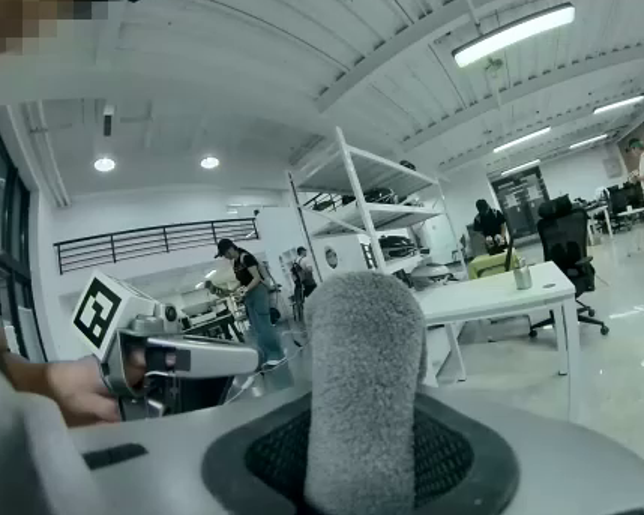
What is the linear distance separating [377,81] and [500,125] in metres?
3.125

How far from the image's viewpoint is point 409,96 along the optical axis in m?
2.419

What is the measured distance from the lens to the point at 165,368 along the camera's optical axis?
0.548ft

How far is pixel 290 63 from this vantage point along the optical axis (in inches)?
68.98

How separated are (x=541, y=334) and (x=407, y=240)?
1543 millimetres

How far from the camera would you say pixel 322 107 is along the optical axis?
217.2cm

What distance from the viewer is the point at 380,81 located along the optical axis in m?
2.117

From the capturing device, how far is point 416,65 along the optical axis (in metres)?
1.895

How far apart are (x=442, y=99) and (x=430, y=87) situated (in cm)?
39.1

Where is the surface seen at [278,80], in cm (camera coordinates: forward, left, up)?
(191.2, 47.3, 168.9)

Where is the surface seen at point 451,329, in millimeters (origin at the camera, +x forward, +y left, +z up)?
(1390, -903, -514)

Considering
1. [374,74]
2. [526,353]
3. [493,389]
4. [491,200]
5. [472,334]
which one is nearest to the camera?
[493,389]

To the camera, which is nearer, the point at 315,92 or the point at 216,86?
the point at 216,86

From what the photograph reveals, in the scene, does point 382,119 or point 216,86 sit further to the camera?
point 382,119

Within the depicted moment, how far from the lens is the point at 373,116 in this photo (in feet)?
8.919

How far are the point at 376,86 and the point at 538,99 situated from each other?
311.1 centimetres

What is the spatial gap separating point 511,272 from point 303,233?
1.502m

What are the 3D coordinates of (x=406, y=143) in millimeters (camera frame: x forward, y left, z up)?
(3494, -1374, 1984)

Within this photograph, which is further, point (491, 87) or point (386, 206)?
point (491, 87)

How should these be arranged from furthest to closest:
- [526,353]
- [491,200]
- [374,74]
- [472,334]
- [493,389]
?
[491,200] → [472,334] → [374,74] → [526,353] → [493,389]

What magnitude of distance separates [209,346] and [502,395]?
1.697m

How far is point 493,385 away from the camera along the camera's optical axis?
1161 millimetres

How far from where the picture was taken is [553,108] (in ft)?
8.327
